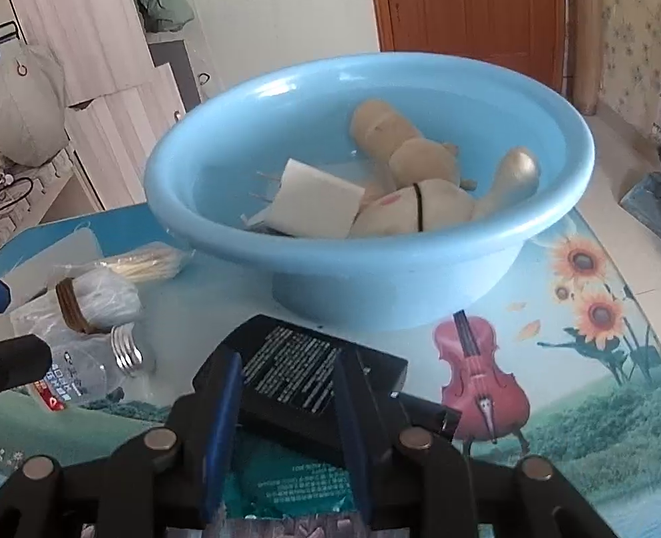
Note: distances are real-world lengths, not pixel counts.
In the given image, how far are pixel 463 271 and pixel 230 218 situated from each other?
14.9cm

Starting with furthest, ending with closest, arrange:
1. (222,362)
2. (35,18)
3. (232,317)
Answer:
1. (35,18)
2. (232,317)
3. (222,362)

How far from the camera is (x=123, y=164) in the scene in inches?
41.03

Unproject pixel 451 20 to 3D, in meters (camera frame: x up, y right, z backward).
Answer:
(0.987, 0.516, -1.384)

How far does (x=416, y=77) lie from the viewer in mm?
292

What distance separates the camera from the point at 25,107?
0.706 meters

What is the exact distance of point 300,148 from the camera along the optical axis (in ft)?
1.015

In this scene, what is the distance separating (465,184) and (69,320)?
0.896 feet

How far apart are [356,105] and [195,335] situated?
0.212 m

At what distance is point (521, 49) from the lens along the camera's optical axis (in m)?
1.462

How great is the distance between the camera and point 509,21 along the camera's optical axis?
1377 mm

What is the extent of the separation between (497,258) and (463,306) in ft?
0.118

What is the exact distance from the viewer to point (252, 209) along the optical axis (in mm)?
273

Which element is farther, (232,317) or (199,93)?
(199,93)

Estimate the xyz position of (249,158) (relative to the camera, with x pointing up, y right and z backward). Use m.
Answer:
(0.080, -0.058, -0.284)

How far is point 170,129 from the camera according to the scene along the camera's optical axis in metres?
0.236

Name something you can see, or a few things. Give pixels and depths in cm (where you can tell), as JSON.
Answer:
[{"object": "black battery pack", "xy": [316, 370], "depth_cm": 18.1}, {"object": "plush toy", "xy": [426, 176]}, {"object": "blue basin", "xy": [358, 271], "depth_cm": 13.0}, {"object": "white box", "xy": [312, 202], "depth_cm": 20.6}]

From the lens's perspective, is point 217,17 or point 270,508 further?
point 217,17
